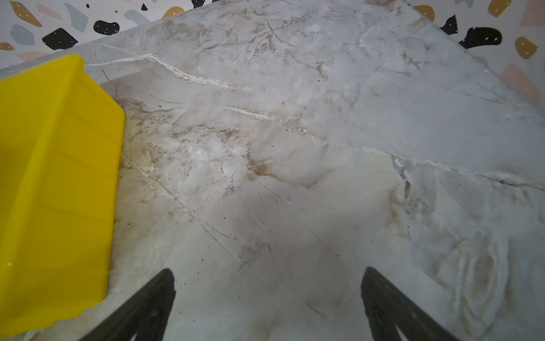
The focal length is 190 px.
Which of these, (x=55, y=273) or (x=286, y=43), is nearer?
(x=55, y=273)

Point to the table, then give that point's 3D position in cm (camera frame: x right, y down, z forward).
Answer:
(324, 148), at (5.8, -1.9, 19.8)

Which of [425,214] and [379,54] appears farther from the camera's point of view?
[379,54]

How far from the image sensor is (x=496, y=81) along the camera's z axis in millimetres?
204

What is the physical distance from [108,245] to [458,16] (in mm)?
529

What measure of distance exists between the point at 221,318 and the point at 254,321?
25 millimetres

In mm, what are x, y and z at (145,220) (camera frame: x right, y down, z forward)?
(-122, 49, 191)

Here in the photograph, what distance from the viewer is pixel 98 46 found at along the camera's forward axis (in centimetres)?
37.0

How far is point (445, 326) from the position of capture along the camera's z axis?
0.411ft

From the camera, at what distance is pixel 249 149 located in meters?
0.210

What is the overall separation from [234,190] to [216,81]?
0.160 m

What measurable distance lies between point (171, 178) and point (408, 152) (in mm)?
242

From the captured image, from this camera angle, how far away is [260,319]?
5.59 inches

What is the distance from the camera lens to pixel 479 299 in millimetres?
129

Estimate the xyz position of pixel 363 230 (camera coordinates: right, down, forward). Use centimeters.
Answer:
(7.9, 4.8, 15.8)

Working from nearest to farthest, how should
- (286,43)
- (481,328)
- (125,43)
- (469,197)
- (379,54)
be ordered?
(481,328)
(469,197)
(379,54)
(286,43)
(125,43)

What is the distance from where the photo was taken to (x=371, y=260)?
5.82 inches

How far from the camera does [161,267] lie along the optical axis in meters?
0.169
